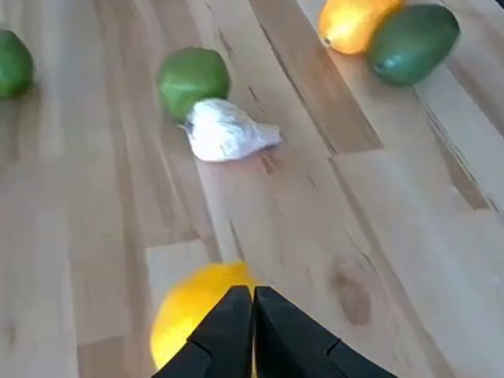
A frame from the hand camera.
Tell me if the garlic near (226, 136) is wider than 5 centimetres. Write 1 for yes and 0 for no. 0
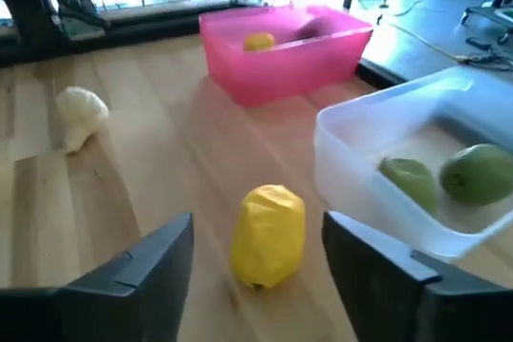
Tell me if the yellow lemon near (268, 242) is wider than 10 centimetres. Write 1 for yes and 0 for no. 0
